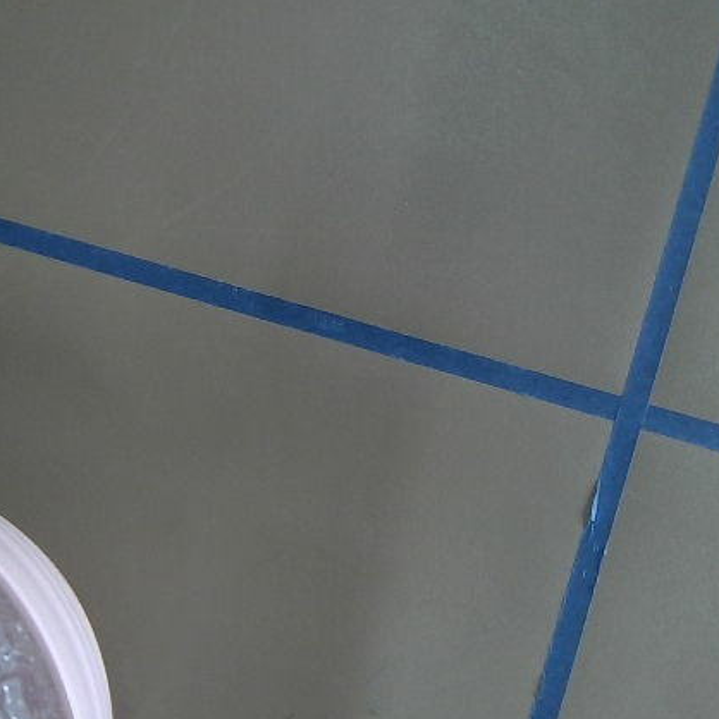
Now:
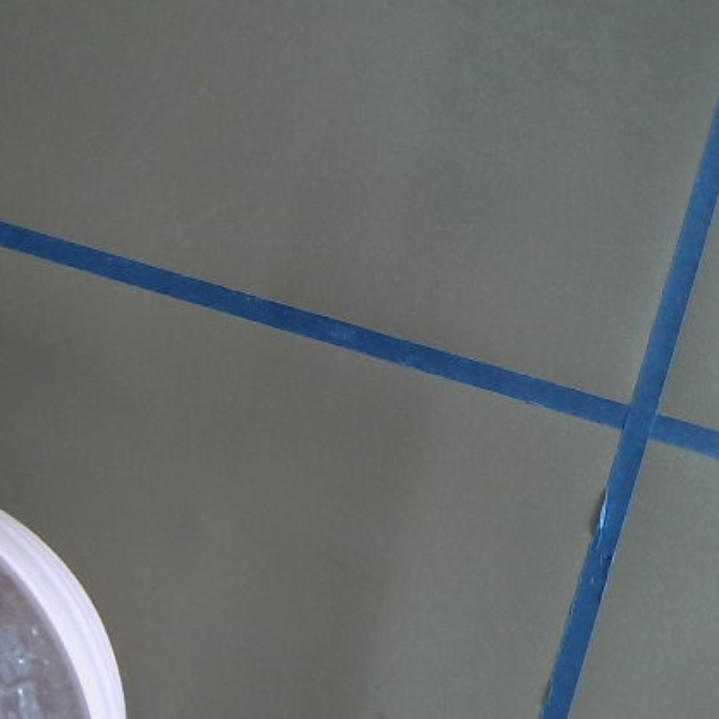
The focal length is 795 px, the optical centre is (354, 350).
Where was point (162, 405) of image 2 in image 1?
[149, 398]
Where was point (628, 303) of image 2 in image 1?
[620, 293]
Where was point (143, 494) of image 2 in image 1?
[130, 489]
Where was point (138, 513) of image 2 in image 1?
[125, 508]
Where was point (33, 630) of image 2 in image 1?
[18, 627]
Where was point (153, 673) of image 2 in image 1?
[142, 669]
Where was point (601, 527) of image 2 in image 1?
[593, 519]
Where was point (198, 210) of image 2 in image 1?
[184, 201]
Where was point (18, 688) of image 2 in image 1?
[3, 685]
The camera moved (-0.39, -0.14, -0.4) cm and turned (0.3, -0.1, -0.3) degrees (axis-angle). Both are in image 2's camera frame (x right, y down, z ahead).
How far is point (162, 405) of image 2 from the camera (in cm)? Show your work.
Match in image 1: (149, 398)
Lens distortion: small
Without the rotation = (149, 398) rotated by (-0.3, 0.1, 0.3) degrees = (150, 401)
Shift in x = 150 - 162 = -12 px
Pixels from centre = 150 - 354 = -204 px
Depth = (focal length * move right - pixels from centre * move ahead) / shift = (795 * (-0.39) - (-204) * (-0.4)) / (-12) = (-310.05 - 81.6) / (-12) = -391.65 / (-12) = 32.6 cm
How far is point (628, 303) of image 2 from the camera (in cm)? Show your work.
Match in image 1: (620, 293)
Lens distortion: small
Without the rotation = (620, 293) rotated by (-0.3, 0.1, 0.3) degrees = (622, 299)
Shift in x = 622 - 628 = -6 px, too small to triangulate
Estimated depth ≈ 31.4 cm
